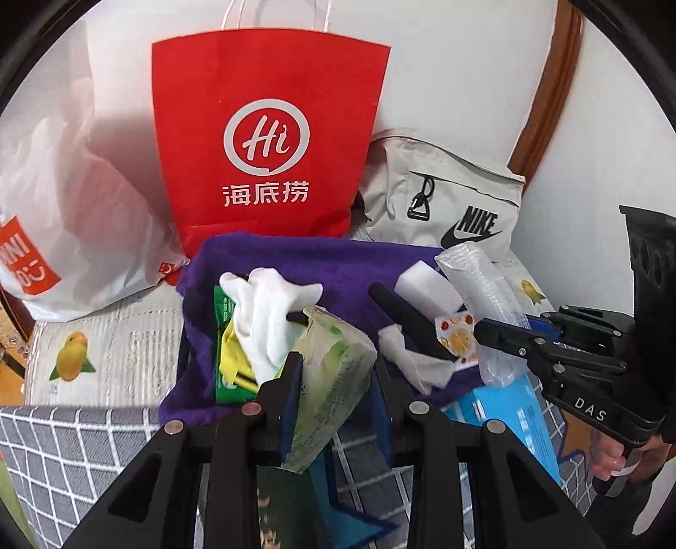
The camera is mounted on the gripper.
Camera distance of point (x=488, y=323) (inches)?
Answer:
About 5.8 inches
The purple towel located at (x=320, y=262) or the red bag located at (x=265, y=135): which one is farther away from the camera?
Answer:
The purple towel
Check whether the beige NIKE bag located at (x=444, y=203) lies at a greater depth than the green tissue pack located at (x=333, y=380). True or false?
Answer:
True
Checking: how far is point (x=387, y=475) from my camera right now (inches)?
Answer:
About 7.4 inches
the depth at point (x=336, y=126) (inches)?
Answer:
About 8.9 inches
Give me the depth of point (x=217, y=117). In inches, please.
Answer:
About 7.2 inches
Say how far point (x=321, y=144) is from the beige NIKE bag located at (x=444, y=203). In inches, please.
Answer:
About 7.6 inches
